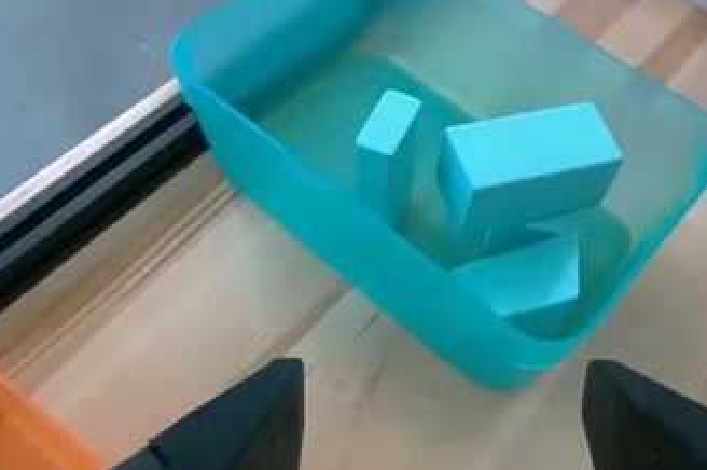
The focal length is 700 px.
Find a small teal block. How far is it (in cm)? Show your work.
Position in the image: (529, 162)
Endpoints: (441, 183), (619, 151)
Size in pixels = √((619 - 441)² + (183 - 151)²) = 181 px
True size ≈ 6.6 cm
Distance = focal length × true size / size in pixels = 700 × 6.6 / 181 = 25.5 cm
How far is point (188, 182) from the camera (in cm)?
30.7
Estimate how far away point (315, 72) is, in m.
0.334
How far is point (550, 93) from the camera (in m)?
0.308
